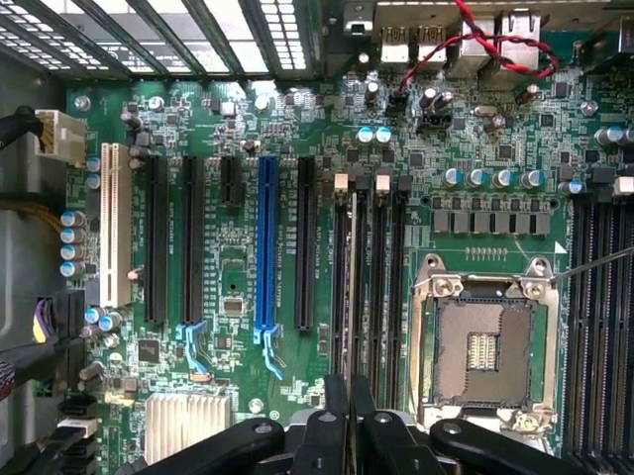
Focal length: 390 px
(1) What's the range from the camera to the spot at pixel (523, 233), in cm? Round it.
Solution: 20 cm.
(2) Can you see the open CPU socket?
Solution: Yes.
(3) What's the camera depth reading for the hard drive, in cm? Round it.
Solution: This photo doesn't show any hard drive.
